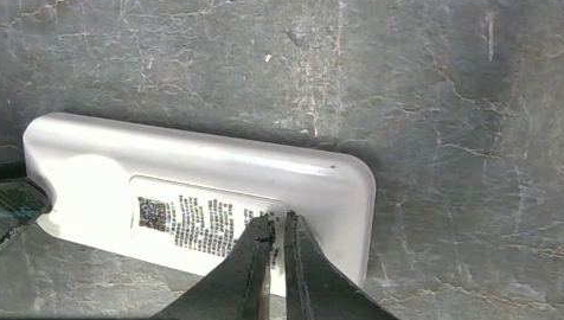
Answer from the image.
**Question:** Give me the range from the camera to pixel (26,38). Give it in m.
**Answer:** roughly 0.193m

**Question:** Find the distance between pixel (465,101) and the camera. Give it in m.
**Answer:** roughly 0.145m

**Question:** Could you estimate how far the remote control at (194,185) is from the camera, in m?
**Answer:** roughly 0.161m

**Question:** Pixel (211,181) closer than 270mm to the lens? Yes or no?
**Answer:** yes

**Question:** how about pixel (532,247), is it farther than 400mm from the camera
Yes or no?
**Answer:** no

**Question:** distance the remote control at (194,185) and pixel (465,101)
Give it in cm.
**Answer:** roughly 8.5cm

